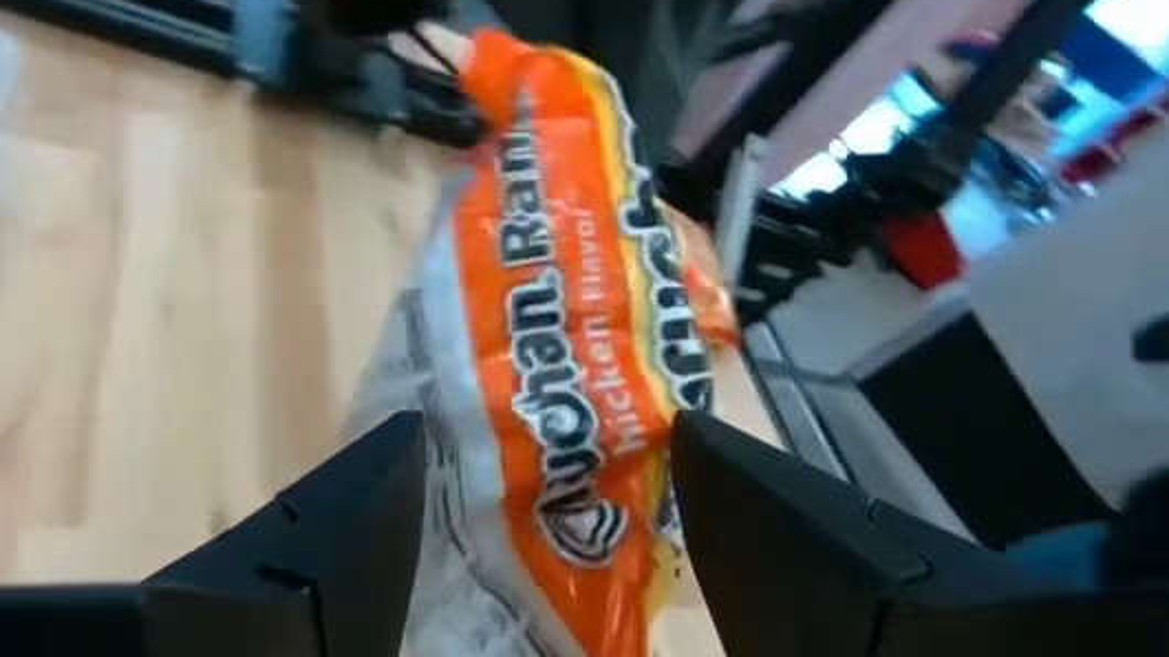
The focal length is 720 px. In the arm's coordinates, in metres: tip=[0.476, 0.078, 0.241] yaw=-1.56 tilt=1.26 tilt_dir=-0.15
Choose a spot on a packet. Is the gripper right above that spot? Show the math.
Packet: at (556, 316)
Spot straight below the gripper: (549, 444)
Offset right in the picture ≈ -0.006 m
Offset up in the picture ≈ 0.012 m
Picture right, in the arm's axes = (cos(yaw), sin(yaw)) = (cos(-1.56), sin(-1.56)) = (0.011, -1.000)
Picture up, in the arm's axes = (-sin(yaw), cos(yaw)) = (1.000, 0.011)
Move = offset right * picture right + offset up * picture up = -0.006 * (0.011, -1.000) + 0.012 * (1.000, 0.011) = (0.012, 0.006) m
New position = tip + move = (0.476, 0.078) + (0.012, 0.006) = (0.488, 0.084) m
Distance to move = sqrt(0.012^2 + 0.006^2) = 0.013 m
Lined up (within 0.02 m)? 0.013 < 0.02, so yes
